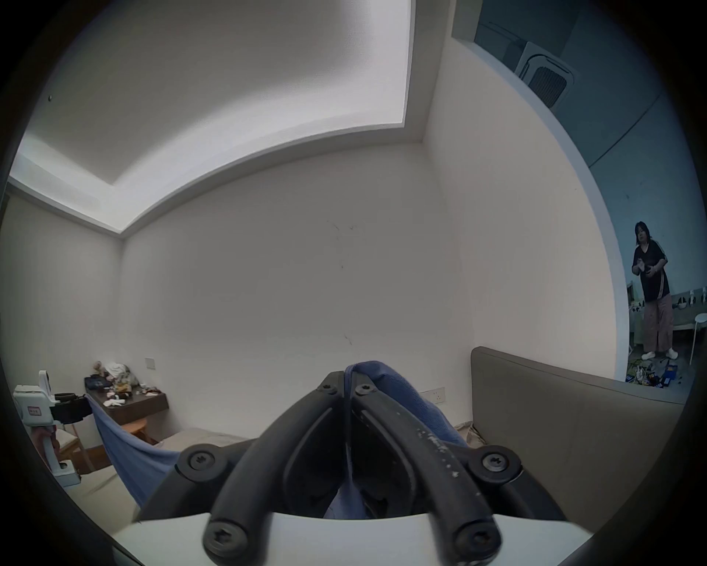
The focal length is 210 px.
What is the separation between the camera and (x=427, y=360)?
1.01m

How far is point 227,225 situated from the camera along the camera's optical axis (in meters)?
1.24

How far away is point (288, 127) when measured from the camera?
123.1cm

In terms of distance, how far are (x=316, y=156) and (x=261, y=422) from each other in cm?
178.6

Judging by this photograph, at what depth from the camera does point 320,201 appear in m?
1.20

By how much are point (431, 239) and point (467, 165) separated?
451mm

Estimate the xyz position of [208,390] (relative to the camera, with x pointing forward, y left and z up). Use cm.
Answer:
(108.3, 99.2, -72.7)

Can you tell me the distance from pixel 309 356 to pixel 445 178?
127.8cm

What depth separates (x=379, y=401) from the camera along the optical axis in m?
0.08

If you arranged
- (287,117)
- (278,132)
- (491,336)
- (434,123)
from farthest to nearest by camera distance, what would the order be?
(278,132), (287,117), (434,123), (491,336)

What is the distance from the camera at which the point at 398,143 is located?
4.033ft

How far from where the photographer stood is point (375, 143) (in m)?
1.22

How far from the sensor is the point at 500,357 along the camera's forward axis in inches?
26.52

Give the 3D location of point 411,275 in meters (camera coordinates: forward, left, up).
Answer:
(1.086, -0.308, 0.045)

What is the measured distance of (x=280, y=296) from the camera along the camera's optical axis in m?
1.13

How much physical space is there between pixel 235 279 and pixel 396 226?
1.02 meters

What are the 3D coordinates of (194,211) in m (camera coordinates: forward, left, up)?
(1.308, 1.284, 0.581)

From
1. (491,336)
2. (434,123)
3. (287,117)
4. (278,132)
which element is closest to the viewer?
(491,336)

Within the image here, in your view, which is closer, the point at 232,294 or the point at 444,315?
the point at 444,315

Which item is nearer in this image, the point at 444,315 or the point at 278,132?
the point at 444,315

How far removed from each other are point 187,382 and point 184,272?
0.82 meters

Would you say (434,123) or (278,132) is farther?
(278,132)

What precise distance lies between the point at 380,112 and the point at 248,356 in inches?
73.09
